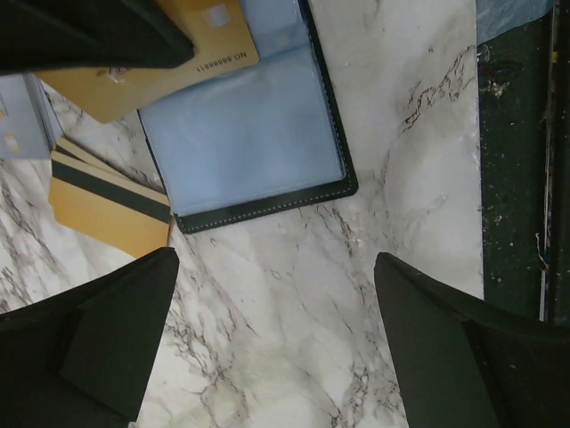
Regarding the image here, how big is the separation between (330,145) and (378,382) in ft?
0.526

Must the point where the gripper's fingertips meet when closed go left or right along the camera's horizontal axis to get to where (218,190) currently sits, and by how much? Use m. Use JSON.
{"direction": "left", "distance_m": 0.031}

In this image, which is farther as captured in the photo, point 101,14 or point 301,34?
point 301,34

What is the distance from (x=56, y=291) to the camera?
28.0cm

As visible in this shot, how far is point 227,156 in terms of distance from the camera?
0.597 ft

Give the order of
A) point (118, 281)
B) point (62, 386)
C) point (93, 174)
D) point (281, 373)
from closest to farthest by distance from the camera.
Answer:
point (62, 386) < point (118, 281) < point (93, 174) < point (281, 373)

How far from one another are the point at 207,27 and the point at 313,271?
0.137 metres

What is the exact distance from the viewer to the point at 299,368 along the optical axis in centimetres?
24.4

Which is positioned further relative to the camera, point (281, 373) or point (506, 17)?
point (281, 373)

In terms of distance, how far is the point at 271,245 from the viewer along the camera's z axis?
0.681ft

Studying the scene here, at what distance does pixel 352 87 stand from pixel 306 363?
0.589 ft

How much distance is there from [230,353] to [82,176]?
0.158 metres

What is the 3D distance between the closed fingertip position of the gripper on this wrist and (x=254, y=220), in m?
0.059

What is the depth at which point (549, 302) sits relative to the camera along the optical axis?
182 mm

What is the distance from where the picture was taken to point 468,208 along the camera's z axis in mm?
169

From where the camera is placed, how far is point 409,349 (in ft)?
0.347

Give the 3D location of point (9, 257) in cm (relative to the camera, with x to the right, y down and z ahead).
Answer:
(-22.4, 3.1, 27.8)

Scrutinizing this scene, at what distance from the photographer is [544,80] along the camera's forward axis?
155mm

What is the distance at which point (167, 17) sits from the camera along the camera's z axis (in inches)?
5.24

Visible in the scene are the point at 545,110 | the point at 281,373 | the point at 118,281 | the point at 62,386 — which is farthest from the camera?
the point at 281,373

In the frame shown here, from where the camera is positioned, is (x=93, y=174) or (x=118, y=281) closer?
(x=118, y=281)

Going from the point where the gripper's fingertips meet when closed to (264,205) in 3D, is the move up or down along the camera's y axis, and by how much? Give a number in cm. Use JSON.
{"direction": "up", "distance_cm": 2.6}

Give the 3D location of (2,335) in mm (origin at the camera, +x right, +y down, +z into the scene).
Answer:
(-50, 21, 61)

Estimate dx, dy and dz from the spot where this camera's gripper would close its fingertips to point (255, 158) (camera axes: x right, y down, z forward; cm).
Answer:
(-1.0, -5.0, 3.1)

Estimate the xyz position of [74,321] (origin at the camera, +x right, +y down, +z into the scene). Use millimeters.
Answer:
(-49, 24, 79)

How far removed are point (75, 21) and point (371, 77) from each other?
0.116m

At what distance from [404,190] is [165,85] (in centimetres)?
12.7
